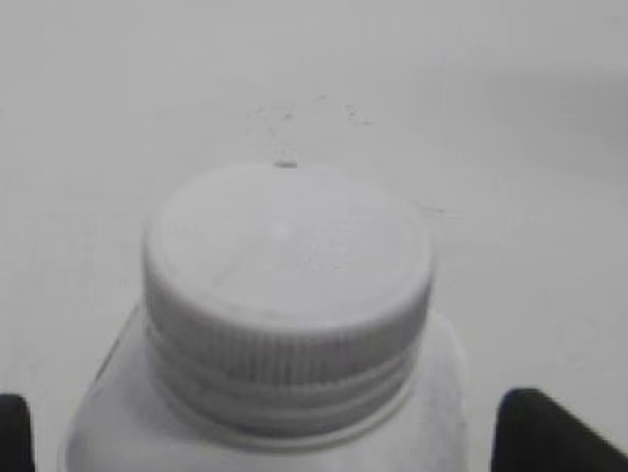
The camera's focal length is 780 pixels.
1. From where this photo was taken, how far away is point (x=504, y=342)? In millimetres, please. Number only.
266
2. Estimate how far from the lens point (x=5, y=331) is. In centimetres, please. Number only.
24.6
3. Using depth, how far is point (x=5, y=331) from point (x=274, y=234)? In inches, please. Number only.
6.8
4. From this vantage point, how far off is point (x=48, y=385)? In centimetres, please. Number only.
23.1
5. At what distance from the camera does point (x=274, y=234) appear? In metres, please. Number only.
0.104
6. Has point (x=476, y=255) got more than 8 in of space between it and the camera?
Yes
